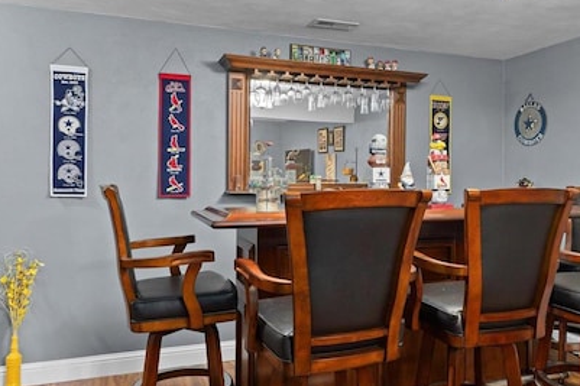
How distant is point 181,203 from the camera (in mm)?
3872

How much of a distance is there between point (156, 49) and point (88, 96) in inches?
21.8

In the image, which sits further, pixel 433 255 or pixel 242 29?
pixel 242 29

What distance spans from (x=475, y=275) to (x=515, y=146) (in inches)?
122

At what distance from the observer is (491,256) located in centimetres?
188

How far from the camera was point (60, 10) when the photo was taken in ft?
11.7

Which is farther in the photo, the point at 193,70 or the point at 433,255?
the point at 193,70

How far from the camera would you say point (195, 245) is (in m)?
3.84

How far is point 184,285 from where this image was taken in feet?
7.25

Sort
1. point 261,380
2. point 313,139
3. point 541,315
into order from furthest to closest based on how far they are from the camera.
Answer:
point 313,139 → point 261,380 → point 541,315

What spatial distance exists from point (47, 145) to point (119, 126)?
18.0 inches

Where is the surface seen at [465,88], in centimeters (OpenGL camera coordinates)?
(156, 92, -456)

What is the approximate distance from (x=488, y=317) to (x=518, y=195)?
473 mm

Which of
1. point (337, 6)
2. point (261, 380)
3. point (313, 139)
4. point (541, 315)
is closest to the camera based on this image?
point (541, 315)

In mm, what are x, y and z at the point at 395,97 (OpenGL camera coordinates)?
(872, 786, -4276)

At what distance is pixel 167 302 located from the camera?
2.24m

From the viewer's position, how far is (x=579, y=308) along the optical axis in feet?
7.40

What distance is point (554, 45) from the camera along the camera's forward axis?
4.08 m

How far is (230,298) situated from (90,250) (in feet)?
5.71

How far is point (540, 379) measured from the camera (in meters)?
2.49

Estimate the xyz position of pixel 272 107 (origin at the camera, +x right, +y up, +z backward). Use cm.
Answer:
(-12, 64, -398)

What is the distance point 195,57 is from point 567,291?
285 centimetres

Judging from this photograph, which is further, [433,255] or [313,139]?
[313,139]
